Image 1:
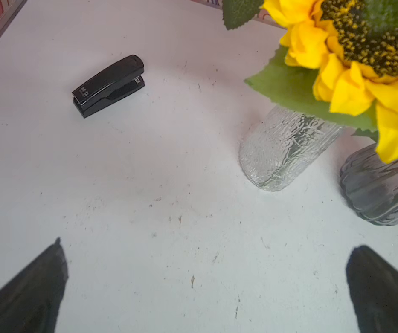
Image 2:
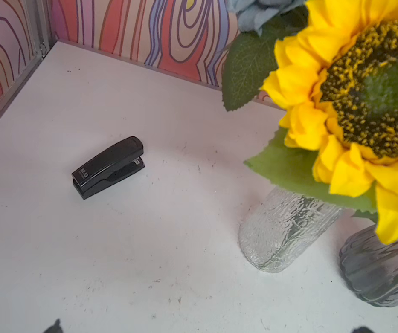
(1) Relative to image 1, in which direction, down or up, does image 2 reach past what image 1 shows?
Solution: up
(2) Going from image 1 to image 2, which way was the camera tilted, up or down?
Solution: up
